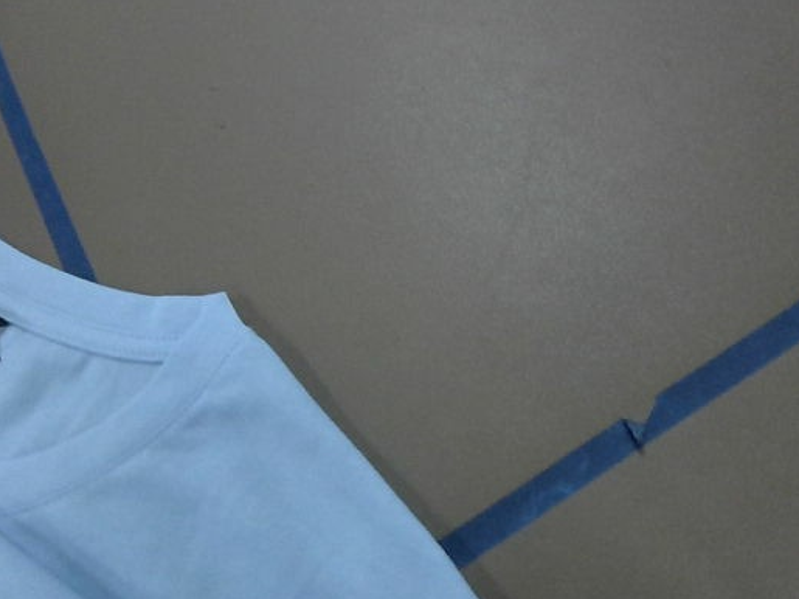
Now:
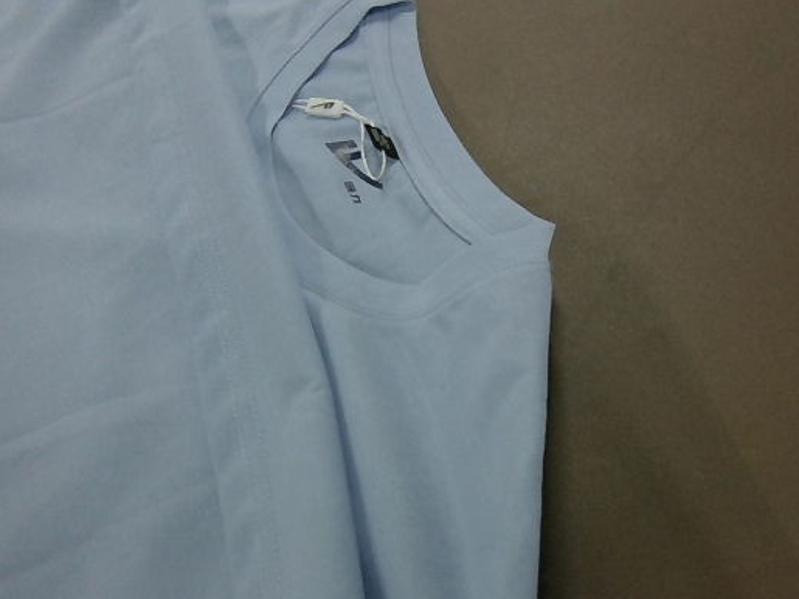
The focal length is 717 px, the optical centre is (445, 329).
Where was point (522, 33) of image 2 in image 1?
out of view
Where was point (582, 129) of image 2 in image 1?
out of view
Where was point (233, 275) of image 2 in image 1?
out of view
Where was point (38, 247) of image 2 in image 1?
out of view
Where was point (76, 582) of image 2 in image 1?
out of view
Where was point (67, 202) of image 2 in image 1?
out of view
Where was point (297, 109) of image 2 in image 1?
out of view
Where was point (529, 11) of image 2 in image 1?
out of view
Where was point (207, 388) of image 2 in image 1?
out of view
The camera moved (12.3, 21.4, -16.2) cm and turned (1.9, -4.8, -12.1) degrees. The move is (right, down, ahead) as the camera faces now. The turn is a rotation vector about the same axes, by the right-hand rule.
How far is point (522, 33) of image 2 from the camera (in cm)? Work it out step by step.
Match in image 1: out of view, so can't triangulate
Depth by eye ≈ 32.7 cm
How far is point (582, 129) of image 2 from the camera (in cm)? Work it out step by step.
Match in image 1: out of view, so can't triangulate
Depth by eye ≈ 29.5 cm
